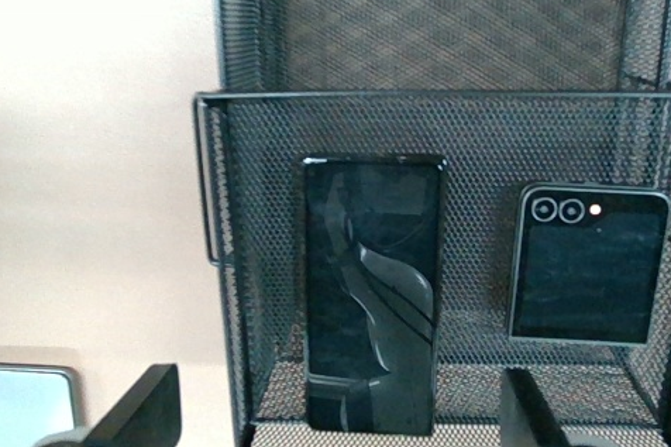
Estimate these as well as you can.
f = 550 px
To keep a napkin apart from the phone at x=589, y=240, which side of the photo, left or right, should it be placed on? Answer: left
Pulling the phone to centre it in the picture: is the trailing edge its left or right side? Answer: right
